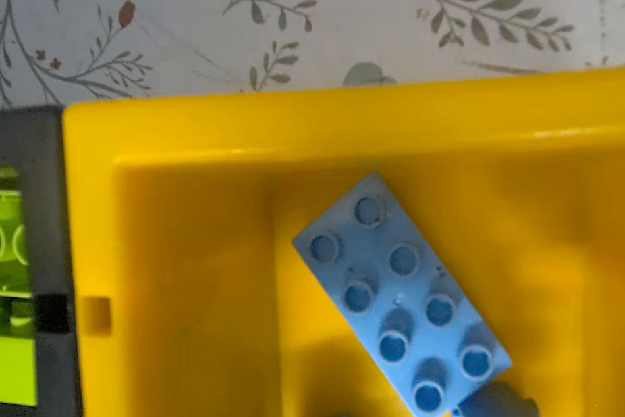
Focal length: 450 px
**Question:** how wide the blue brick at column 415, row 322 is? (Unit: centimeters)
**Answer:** The width of the blue brick at column 415, row 322 is 3.1 centimeters.

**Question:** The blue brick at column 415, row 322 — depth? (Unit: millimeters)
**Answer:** The blue brick at column 415, row 322 is at a depth of 127 millimeters.

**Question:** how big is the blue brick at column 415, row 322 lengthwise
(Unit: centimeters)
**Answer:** Measured end to end, the blue brick at column 415, row 322 is approximately 6.2 centimeters.

